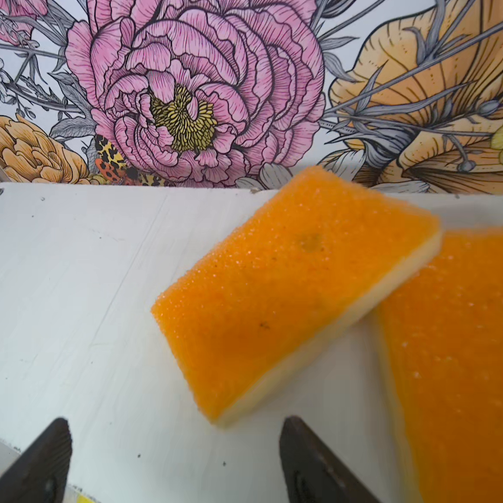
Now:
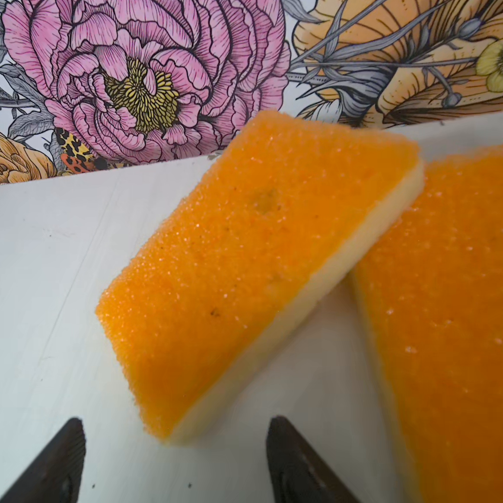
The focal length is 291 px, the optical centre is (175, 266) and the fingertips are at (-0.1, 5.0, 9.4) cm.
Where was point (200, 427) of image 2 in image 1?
[241, 416]
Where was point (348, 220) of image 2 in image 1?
[379, 268]
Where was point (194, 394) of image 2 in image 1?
[242, 387]
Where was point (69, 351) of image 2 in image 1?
[118, 342]
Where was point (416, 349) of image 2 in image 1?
[422, 376]
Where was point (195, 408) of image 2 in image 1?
[242, 399]
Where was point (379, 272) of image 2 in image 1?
[397, 312]
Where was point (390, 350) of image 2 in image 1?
[401, 374]
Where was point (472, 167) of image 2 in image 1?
[479, 241]
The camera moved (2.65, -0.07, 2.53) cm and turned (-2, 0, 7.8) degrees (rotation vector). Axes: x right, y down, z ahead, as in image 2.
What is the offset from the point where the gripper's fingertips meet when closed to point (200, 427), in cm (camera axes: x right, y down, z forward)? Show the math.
In image 1: (241, 416)
Lens distortion: small
Corrected for the turn = (241, 416) rotated by (2, 0, -7.8) degrees = (259, 393)
Disparity in x = 259 − 200 = 59 px
Pixels from centre = 259 − 175 = 84 px
Depth = (focal length × move right − pixels from centre × move ahead) ÷ disparity = (291 × 2.65 − 84 × 2.53) ÷ 59 = (771.15 − 212.52) ÷ 59 = 558.63 ÷ 59 = 9.5 cm
Right of the camera ≈ 0.8 cm
Down from the camera ≈ 4.9 cm
From the fingertips = (right, down, depth) − fingertips = (0.8, 4.9, 9.5) − (-0.1, 5.0, 9.4) = (0.9, -0.1, 0.1) cm
If I closed now, would that point be between the fingertips? yes
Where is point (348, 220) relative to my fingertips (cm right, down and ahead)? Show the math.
In image 1: (379, 268)
Lens distortion: small
Corrected for the turn = (379, 268) rotated by (2, 0, -7.8) degrees = (377, 230)
Disparity in x = 377 − 348 = 29 px
Pixels from centre = 377 − 175 = 202 px
Depth = (focal length × move right − pixels from centre × move ahead) ÷ disparity = (291 × 2.65 − 202 × 2.53) ÷ 29 = (771.15 − 511.06) ÷ 29 = 260.09 ÷ 29 = 9.0 cm
Right of the camera = (x − centre x) × depth ÷ focal length = (348 − 175) × 9.0 ÷ 291 = 5.4 cm
Down from the camera = (y − centre y) × depth ÷ focal length = (220 − 266) × 9.0 ÷ 291 = -1.4 cm
From the fingertips = (right, down, depth) − fingertips = (5.4, -1.4, 9.0) − (-0.1, 5.0, 9.4) = (5.5, -6.4, -0.4) cm
If I closed now, would that point be between the fingertips? no
